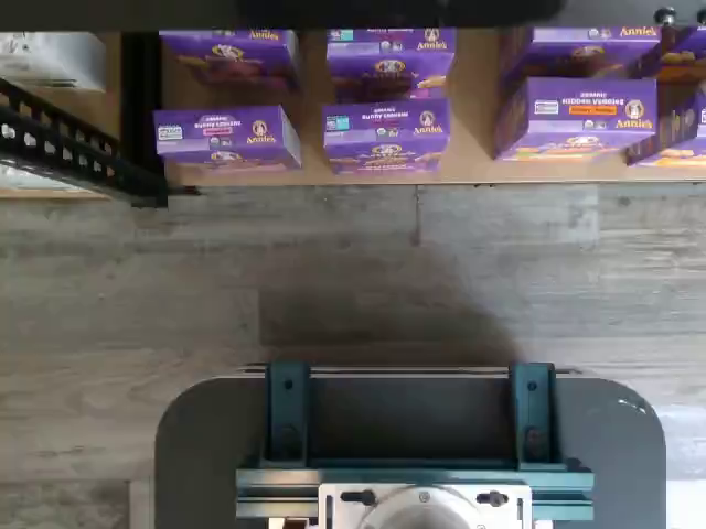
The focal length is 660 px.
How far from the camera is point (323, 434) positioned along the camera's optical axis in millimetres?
668

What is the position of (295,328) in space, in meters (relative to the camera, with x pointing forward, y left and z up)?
(1.002, 0.102, -0.079)

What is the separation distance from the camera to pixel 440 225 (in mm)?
997

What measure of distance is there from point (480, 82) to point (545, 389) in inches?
18.61

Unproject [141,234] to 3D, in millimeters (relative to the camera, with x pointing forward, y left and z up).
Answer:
(1010, 334, 64)

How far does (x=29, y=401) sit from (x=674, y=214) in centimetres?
100.4

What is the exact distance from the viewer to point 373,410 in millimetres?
669

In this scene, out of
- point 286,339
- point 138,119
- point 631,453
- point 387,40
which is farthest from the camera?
point 286,339

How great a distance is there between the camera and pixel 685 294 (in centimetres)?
98.7

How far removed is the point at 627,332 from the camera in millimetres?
989

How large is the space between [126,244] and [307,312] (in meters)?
0.293

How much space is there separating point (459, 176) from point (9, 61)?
0.582 m

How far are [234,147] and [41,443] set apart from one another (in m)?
0.595

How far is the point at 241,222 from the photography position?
1.006 meters

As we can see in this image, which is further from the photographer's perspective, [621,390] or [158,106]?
[158,106]

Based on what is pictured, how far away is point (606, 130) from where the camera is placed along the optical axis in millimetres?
722

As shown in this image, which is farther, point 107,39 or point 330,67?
point 107,39

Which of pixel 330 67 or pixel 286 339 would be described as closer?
pixel 330 67

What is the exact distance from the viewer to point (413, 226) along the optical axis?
0.998 meters

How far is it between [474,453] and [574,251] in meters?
0.441

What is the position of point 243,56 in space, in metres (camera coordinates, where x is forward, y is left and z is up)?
(0.778, 0.139, 0.256)

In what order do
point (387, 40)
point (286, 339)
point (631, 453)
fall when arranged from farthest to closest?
point (286, 339) > point (387, 40) > point (631, 453)

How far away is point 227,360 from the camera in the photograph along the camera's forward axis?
1.005 m
